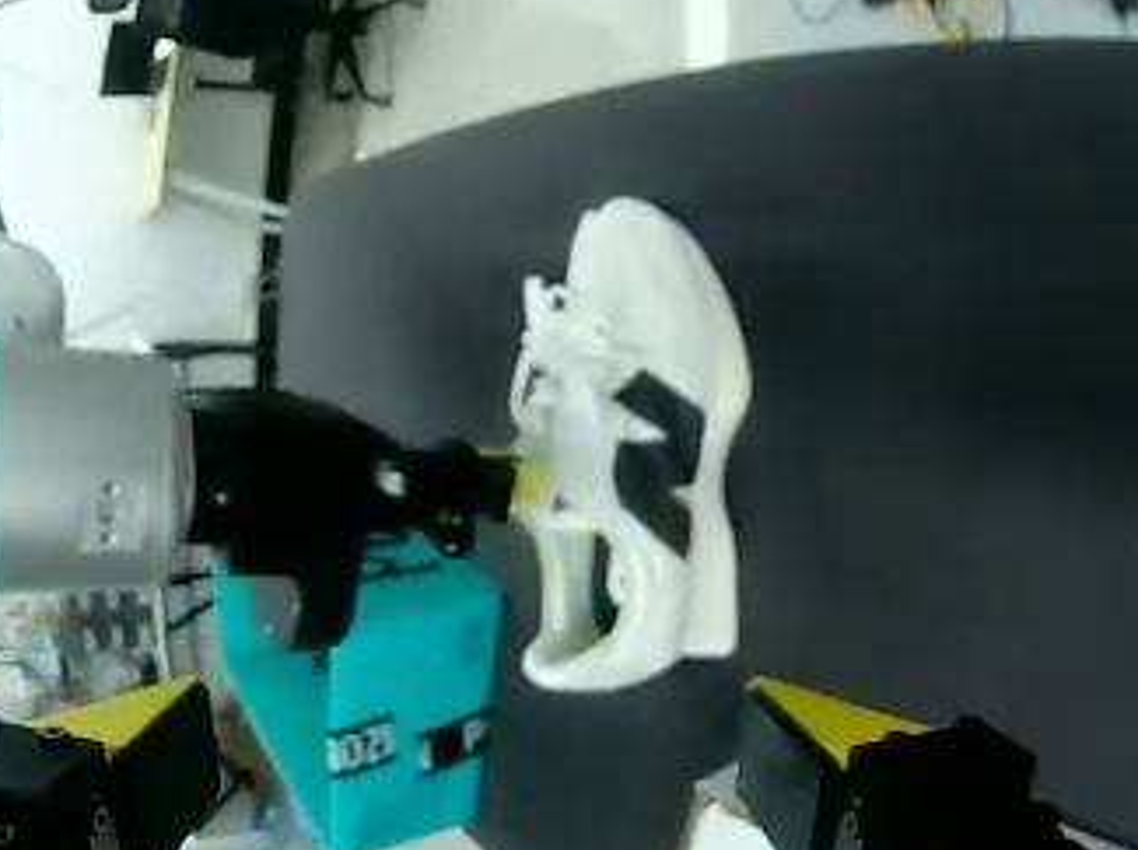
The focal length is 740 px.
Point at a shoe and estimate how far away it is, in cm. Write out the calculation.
Location: (632, 383)
Opposite edges: (630, 201), (630, 683)
Size in pixels = 683 − 201 = 482 px
Physical size ≈ 28.5 cm
Distance = focal length × physical size / size in pixels = 740 × 28.5 / 482 = 43.8 cm
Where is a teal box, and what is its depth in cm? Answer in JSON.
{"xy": [376, 725], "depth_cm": 57.8}
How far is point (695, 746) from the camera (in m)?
0.444
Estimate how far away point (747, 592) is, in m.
0.412
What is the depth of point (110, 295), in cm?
286.7
